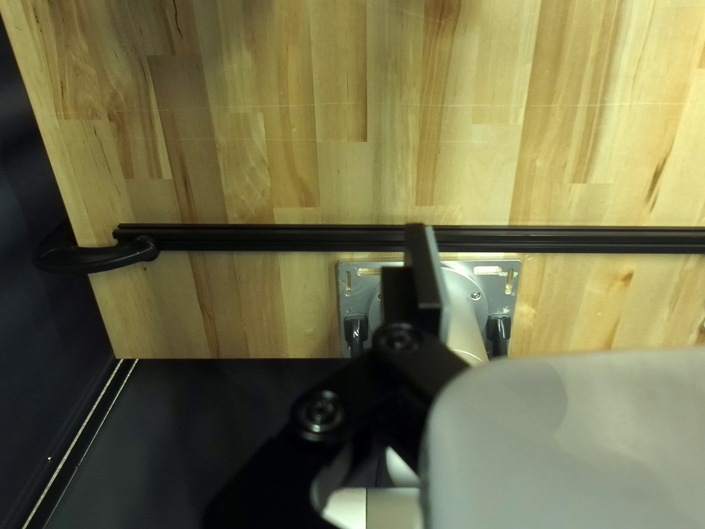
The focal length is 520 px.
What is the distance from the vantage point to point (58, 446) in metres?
0.732

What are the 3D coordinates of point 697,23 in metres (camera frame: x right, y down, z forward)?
(0.276, -0.192, 0.405)

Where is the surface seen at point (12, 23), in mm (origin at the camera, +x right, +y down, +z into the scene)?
(-275, -195, 421)

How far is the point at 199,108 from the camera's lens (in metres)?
0.453

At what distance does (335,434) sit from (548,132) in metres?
0.431

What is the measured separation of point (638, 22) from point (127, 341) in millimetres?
592

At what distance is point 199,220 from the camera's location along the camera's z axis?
0.512 metres

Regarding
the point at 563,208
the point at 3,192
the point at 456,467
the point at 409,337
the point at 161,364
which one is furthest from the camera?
the point at 161,364

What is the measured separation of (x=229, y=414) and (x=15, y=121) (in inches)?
20.26

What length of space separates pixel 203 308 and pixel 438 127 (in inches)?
12.40

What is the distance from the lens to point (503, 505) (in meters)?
0.061

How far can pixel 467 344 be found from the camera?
427 mm

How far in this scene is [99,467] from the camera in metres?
0.756

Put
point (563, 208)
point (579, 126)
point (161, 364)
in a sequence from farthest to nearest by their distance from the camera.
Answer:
1. point (161, 364)
2. point (563, 208)
3. point (579, 126)

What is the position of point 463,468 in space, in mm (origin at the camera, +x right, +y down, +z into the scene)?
(14, 25, 64)

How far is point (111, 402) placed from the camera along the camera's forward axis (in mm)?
839

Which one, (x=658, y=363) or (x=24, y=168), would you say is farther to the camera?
(x=24, y=168)

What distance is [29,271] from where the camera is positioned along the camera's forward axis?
62.1 cm

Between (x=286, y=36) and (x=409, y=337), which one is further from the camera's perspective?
(x=286, y=36)

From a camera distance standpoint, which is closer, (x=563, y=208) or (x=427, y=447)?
(x=427, y=447)

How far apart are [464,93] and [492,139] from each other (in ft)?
0.163

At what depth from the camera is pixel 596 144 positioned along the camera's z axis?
0.460 metres

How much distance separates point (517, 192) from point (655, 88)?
0.140 meters
